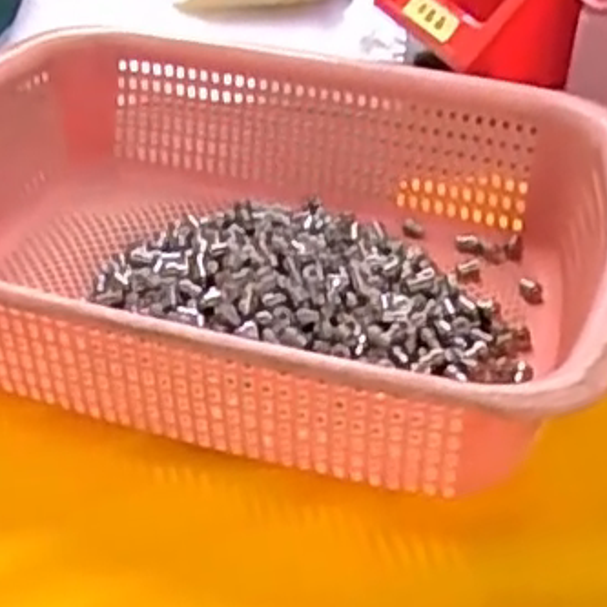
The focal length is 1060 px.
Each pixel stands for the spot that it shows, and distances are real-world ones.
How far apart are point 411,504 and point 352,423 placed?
4.6 cm

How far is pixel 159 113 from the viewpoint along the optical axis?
528 mm

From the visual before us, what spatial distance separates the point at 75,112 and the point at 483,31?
23.5cm

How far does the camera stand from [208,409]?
1.195ft

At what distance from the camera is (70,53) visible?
505 mm

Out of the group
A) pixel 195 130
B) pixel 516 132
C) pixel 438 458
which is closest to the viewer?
pixel 438 458

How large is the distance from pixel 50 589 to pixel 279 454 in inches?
3.46

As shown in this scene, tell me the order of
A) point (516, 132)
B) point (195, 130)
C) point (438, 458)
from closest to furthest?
1. point (438, 458)
2. point (516, 132)
3. point (195, 130)

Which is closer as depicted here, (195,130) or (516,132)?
(516,132)

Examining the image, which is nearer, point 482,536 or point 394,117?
point 482,536

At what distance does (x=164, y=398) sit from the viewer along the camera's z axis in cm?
36.7

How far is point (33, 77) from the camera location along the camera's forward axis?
505 millimetres

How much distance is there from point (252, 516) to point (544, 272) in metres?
0.18

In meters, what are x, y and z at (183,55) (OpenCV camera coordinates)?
(-0.059, -0.121, 0.510)

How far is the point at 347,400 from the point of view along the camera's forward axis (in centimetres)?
33.9

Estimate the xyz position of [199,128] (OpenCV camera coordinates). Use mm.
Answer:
(-52, -88, 529)

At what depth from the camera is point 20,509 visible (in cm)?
36.5

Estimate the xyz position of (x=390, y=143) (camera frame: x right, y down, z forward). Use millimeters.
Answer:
(41, -76, 507)

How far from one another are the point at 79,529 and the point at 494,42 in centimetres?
37.5

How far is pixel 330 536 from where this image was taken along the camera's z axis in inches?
14.39

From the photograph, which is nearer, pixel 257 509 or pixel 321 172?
pixel 257 509

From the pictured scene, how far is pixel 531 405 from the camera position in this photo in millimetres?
312
